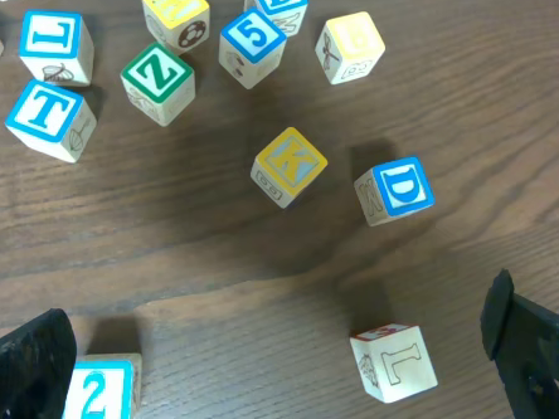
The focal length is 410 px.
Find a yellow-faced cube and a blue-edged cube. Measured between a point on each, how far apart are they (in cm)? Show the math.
Yellow-faced cube: at (351, 48), depth ≈ 25.3 cm
Blue-edged cube: at (52, 122), depth ≈ 21.0 cm
Gap across the image ≈ 17.1 cm
Depth gap = 25.3 − 21.0 = 4.3 cm
Straight-line distance = √(gap across the image² + depth gap²) = √(17.1² + 4.3²) = 17.6 cm
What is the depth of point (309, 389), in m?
0.224
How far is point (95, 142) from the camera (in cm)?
24.2
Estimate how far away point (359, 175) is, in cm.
26.3
